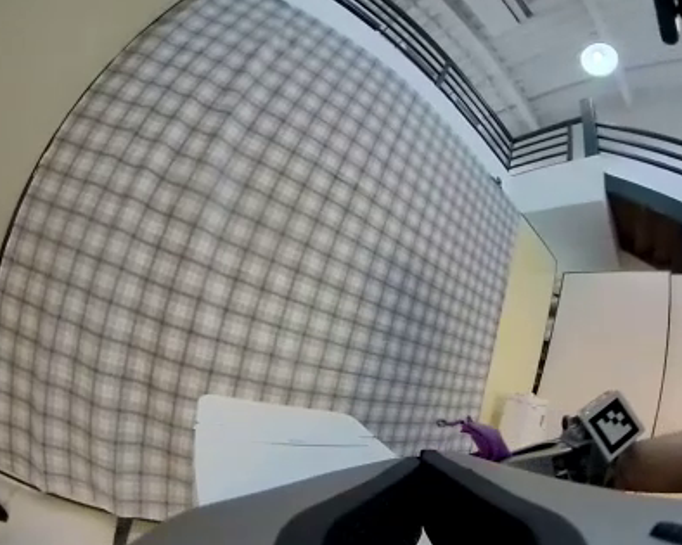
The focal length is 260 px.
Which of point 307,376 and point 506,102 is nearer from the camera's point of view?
point 307,376

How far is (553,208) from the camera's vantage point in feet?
7.13

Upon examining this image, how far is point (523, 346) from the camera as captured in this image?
1.42m

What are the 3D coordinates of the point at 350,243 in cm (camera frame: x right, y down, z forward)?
(3.0, -9.7, 88.4)

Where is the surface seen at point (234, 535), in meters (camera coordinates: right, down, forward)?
(-0.033, 0.063, 0.048)

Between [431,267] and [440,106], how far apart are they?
7.287 ft

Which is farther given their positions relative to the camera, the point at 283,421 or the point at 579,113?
the point at 579,113

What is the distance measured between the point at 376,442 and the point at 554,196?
302.2 centimetres

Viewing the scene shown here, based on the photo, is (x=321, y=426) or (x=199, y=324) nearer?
(x=321, y=426)

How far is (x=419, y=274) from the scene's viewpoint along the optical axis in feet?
3.32

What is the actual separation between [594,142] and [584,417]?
3590 mm

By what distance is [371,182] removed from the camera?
943mm

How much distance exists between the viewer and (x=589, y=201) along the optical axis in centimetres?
184.8

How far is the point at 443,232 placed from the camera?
3.615 ft

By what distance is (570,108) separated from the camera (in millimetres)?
3587

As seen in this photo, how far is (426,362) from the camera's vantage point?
1.00 meters

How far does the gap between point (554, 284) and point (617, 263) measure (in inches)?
63.27

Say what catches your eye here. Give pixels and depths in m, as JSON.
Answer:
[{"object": "purple cloth", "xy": [482, 440], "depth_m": 0.247}]
